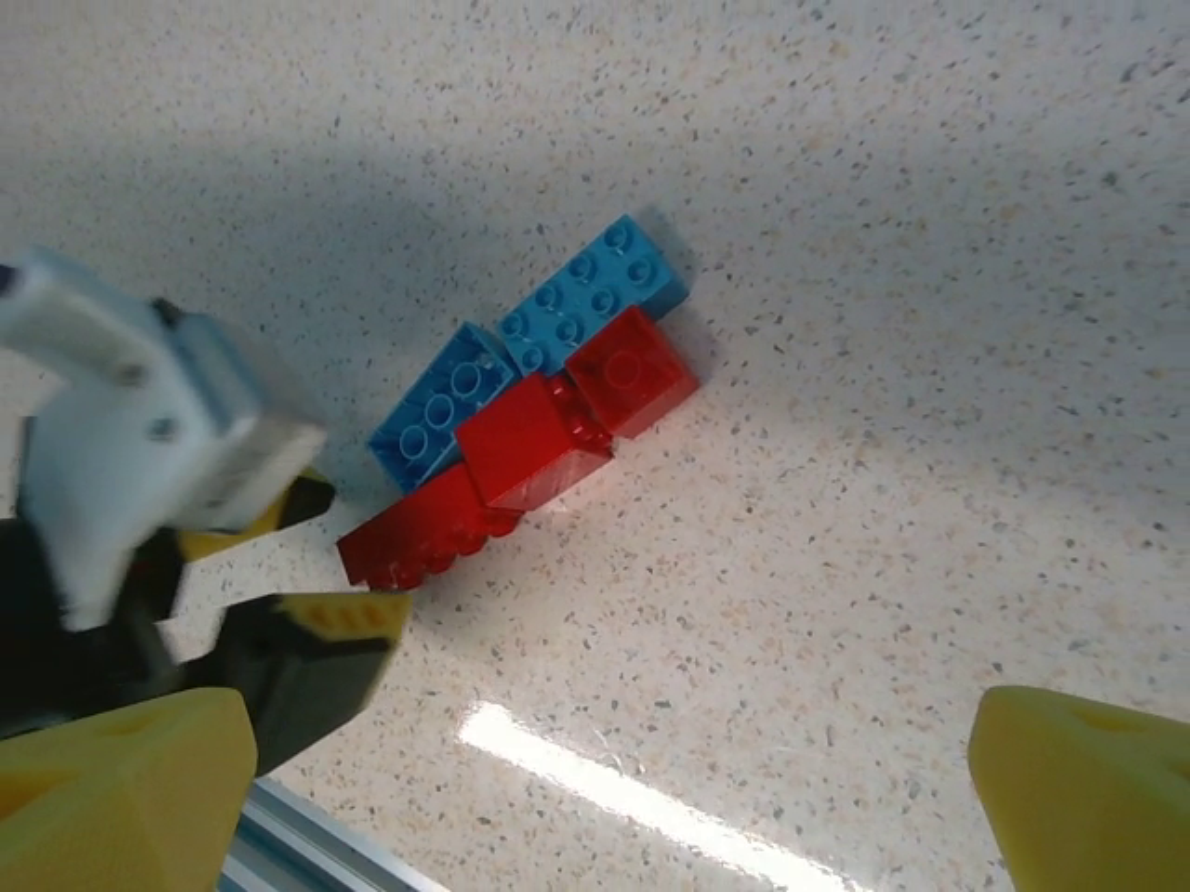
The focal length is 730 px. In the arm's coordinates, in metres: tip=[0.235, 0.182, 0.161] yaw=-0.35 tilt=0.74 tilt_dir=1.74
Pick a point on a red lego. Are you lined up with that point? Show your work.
Red lego: at (629, 372)
Going straight down, the gripper lands at: (806, 631)
Gap right in the picture ~ -0.048 m
Gap up in the picture ~ 0.085 m
Picture right, in the arm's axes = (cos(yaw), sin(yaw)) = (cos(-0.35), sin(-0.35)) = (0.939, -0.343)
Picture up, in the arm's axes = (-sin(yaw), cos(yaw)) = (0.343, 0.939)
Move = gap right * picture right + gap up * picture up = -0.048 * (0.939, -0.343) + 0.085 * (0.343, 0.939) = (-0.016, 0.096) m
New position = tip + move = (0.235, 0.182) + (-0.016, 0.096) = (0.219, 0.278) m
Distance to move = sqrt((-0.016)**2 + 0.096**2) = 0.097 m
Lined up (within 0.02 m)? 0.097 >= 0.02, so no
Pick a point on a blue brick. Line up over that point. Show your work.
Blue brick: at (621, 270)
Going straight down, the gripper lands at: (806, 631)
Gap right in the picture ~ -0.051 m
Gap up in the picture ~ 0.122 m
Picture right, in the arm's axes = (cos(yaw), sin(yaw)) = (cos(-0.35), sin(-0.35)) = (0.939, -0.343)
Picture up, in the arm's axes = (-sin(yaw), cos(yaw)) = (0.343, 0.939)
Move = gap right * picture right + gap up * picture up = -0.051 * (0.939, -0.343) + 0.122 * (0.343, 0.939) = (-0.006, 0.132) m
New position = tip + move = (0.235, 0.182) + (-0.006, 0.132) = (0.229, 0.314) m
Distance to move = sqrt((-0.006)**2 + 0.132**2) = 0.132 m
Lined up already (within 0.02 m)? 0.132 >= 0.02, so no
